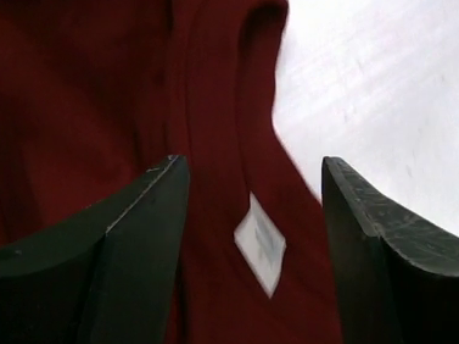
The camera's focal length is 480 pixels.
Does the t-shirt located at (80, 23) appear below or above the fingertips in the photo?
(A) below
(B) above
(B) above
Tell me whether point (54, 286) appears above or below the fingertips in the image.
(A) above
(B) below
(B) below
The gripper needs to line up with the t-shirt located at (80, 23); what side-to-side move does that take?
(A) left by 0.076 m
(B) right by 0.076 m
(A) left by 0.076 m
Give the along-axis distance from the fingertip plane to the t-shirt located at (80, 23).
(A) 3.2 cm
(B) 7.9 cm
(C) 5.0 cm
(B) 7.9 cm
